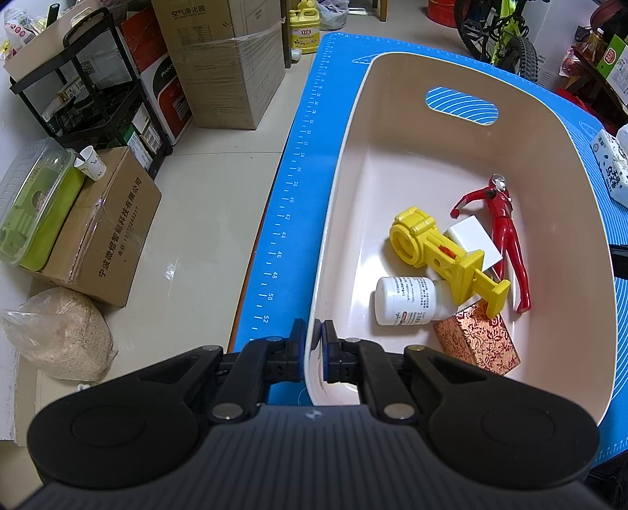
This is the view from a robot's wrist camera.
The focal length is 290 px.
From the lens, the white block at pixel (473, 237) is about 0.209 m away.
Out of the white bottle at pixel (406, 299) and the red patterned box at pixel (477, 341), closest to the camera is the red patterned box.
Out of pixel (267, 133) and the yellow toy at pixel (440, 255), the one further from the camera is pixel (267, 133).
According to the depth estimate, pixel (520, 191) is 0.256 m from the camera.
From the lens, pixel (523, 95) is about 0.196 m away.
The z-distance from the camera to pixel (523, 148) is 0.235 m.
